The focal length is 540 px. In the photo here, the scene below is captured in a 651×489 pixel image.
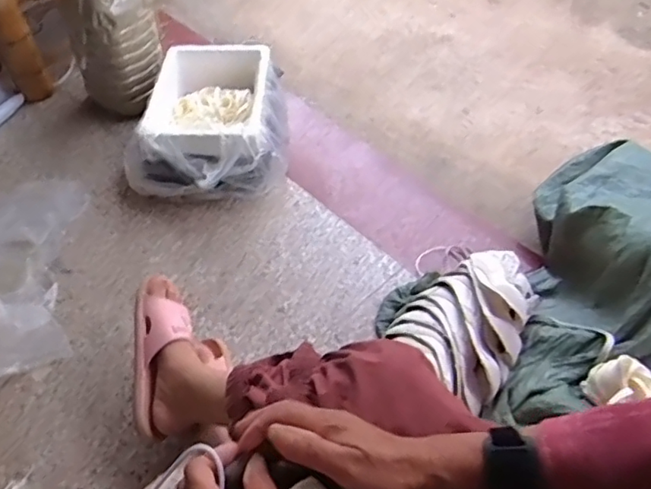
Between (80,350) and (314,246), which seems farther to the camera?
(314,246)

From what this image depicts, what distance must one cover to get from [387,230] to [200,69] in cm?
62.5

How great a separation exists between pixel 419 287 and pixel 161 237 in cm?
53.6

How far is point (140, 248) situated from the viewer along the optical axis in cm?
111.2

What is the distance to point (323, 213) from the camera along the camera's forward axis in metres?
1.183

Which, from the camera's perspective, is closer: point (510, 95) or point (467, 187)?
point (467, 187)

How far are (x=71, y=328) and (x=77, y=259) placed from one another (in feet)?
0.524

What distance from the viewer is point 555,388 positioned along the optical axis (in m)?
0.811

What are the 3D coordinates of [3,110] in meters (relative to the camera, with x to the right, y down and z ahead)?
(-0.843, -0.349, 1.354)

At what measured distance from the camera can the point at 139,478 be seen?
2.760ft

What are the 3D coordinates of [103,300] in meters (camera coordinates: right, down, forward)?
(-0.426, 0.105, 1.032)

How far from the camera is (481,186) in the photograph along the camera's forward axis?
1298mm

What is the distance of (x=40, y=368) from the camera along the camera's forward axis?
3.080 feet

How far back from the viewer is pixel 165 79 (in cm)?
125.4

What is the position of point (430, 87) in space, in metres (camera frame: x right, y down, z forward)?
(0.309, -0.468, 1.605)

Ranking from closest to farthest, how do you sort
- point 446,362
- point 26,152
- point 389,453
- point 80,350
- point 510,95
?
point 389,453
point 446,362
point 80,350
point 26,152
point 510,95

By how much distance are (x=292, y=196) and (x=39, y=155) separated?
62.6cm

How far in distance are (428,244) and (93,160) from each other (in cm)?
79.8

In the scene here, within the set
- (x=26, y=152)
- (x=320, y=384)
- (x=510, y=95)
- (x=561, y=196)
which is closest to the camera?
(x=320, y=384)

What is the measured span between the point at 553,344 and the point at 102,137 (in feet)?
3.588

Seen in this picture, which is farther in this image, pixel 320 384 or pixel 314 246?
pixel 314 246

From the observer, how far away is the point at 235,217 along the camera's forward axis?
1160 mm

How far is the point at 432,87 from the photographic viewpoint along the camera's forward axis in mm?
1608
